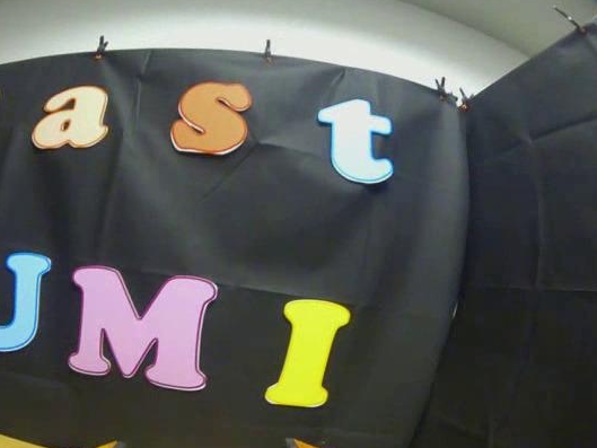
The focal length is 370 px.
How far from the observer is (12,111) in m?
0.487

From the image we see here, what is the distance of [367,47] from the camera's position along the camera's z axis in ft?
2.279

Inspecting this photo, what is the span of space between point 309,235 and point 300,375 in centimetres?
24.5

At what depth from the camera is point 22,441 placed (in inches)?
14.78

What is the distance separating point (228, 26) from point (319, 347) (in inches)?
27.61

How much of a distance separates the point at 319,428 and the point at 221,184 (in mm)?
474

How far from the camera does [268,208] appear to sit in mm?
549

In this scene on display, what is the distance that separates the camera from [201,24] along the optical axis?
62.7 centimetres

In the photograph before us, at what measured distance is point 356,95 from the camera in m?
0.628

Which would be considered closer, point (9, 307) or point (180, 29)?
point (9, 307)

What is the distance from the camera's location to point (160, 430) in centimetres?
44.9

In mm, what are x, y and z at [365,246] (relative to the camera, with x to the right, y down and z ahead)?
(108, 37, 574)

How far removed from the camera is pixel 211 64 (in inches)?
22.64

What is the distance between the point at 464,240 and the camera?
0.623 m

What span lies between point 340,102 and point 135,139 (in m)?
0.356

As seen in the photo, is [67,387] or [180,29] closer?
[67,387]

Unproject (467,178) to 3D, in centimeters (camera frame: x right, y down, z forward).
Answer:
(33.5, -11.2, 65.1)

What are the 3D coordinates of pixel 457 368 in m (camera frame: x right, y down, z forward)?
(0.297, 0.259, 0.548)

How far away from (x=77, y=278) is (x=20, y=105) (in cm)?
39.8

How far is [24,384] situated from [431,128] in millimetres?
904
